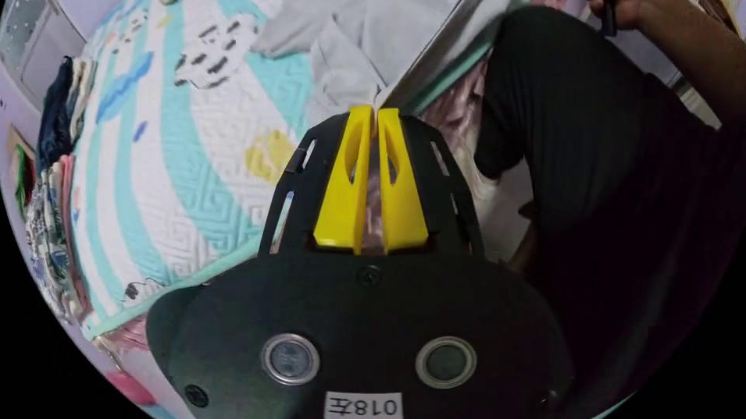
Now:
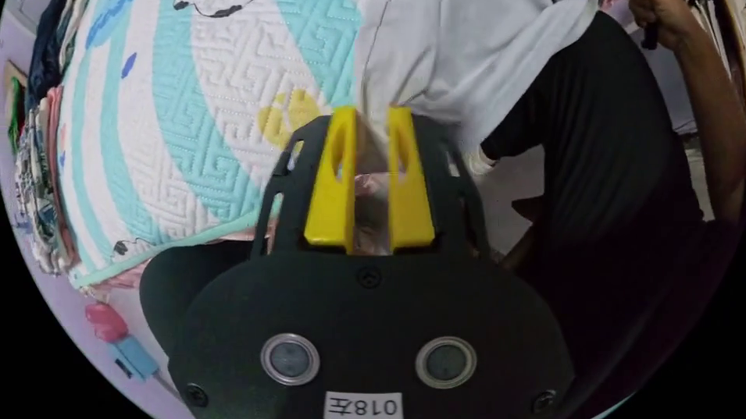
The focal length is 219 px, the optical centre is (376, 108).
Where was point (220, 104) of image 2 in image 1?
[216, 150]
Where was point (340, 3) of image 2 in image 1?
[298, 62]
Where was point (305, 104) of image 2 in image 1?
[280, 141]
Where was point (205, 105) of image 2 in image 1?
[203, 152]
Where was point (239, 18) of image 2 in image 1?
[226, 85]
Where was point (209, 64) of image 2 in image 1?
[206, 121]
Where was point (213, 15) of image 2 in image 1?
[207, 87]
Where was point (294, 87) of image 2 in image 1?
[270, 129]
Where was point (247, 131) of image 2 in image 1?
[237, 169]
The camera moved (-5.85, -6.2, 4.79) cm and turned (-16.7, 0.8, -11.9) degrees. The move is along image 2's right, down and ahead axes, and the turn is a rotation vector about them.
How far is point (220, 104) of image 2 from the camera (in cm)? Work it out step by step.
Match in image 1: (216, 150)
Lens distortion: too large to triangulate
Depth by eye ≈ 21.4 cm
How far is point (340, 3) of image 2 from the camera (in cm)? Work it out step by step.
Match in image 1: (298, 62)
Lens distortion: too large to triangulate
Depth by eye ≈ 24.7 cm
